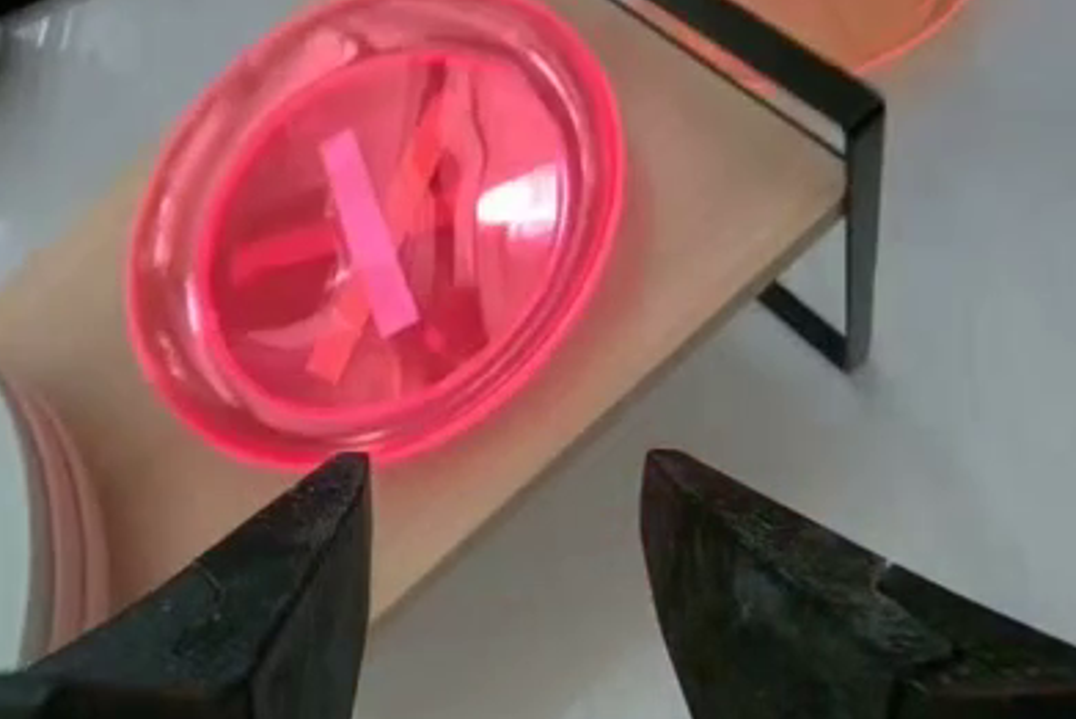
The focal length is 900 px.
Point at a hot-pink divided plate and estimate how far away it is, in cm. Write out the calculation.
Location: (381, 219)
Edges: (185, 419), (572, 31)
Size in pixels = √((572 - 185)² + (419 - 31)²) = 548 px
Real size ≈ 15.6 cm
Depth = focal length × real size / size in pixels = 900 × 15.6 / 548 = 25.6 cm
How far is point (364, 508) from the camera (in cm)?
9.6
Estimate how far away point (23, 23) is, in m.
0.65
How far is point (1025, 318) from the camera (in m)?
0.33
